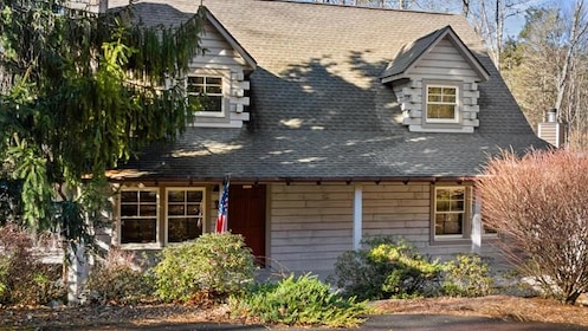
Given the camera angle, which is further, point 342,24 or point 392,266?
point 342,24

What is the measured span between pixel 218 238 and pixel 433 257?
6284mm

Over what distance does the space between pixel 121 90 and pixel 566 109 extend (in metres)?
36.9

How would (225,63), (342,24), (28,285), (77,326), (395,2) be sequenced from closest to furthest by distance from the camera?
(77,326)
(28,285)
(225,63)
(342,24)
(395,2)

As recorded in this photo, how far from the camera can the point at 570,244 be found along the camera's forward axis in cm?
869

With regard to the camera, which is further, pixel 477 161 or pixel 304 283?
pixel 477 161

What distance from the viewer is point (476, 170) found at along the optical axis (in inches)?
489

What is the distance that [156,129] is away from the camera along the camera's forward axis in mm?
9387

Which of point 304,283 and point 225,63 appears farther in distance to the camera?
point 225,63

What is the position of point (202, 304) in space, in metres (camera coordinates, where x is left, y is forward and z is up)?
(1.40, 8.86, -2.14)

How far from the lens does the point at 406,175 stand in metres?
11.9

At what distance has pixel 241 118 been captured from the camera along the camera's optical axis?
12872 millimetres

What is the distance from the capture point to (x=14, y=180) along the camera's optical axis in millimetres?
8778

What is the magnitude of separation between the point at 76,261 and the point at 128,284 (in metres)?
0.95

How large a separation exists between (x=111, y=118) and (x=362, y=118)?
6.89 metres

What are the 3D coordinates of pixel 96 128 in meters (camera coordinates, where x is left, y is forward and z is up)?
(2.92, 8.63, 0.55)

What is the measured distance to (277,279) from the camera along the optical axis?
11.8 meters

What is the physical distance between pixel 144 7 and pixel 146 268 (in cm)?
692

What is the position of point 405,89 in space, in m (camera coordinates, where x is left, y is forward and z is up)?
(-2.77, 14.02, 1.90)

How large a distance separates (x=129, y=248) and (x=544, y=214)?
7.91m

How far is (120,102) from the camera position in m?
8.56

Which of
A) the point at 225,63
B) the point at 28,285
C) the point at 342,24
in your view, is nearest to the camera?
the point at 28,285

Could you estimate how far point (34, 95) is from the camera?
8.68 m
